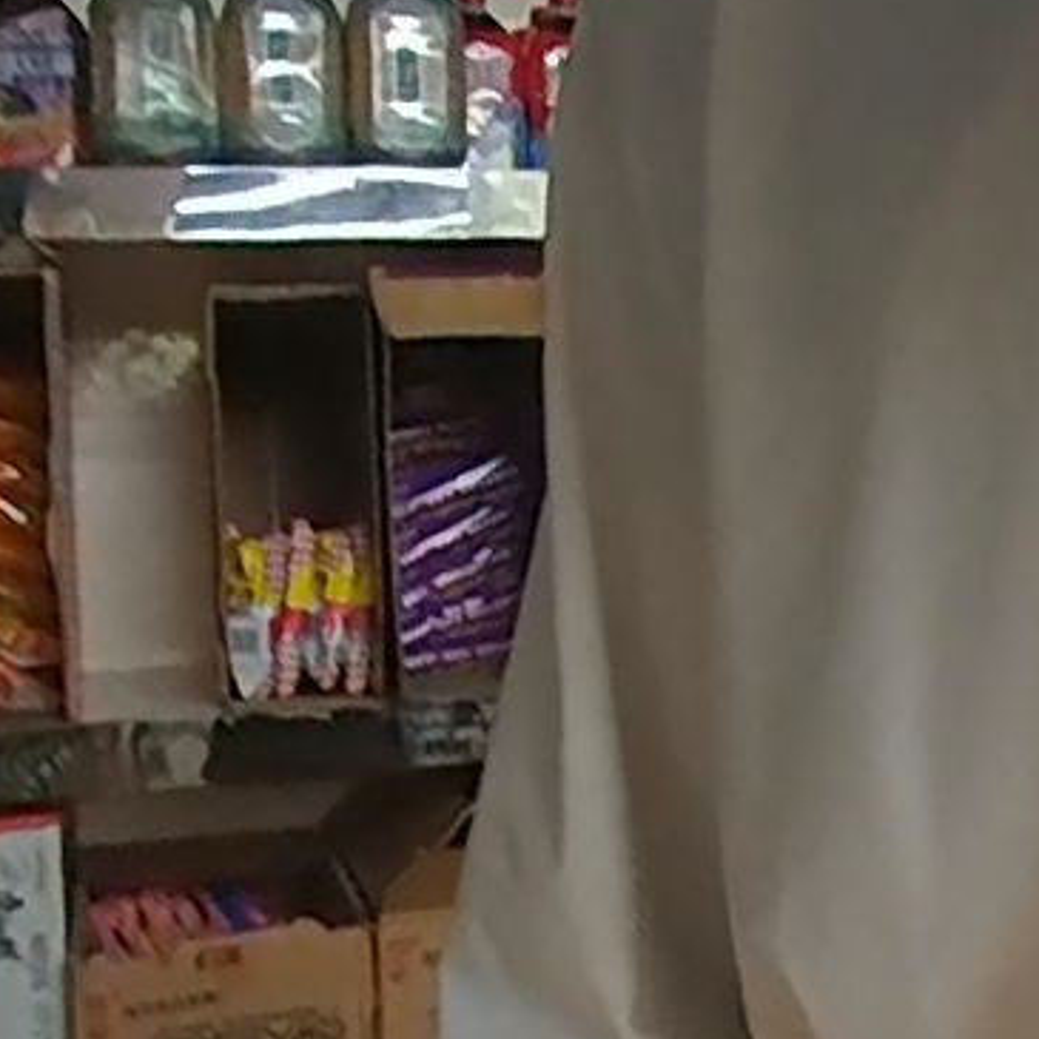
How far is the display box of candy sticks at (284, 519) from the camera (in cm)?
127.1
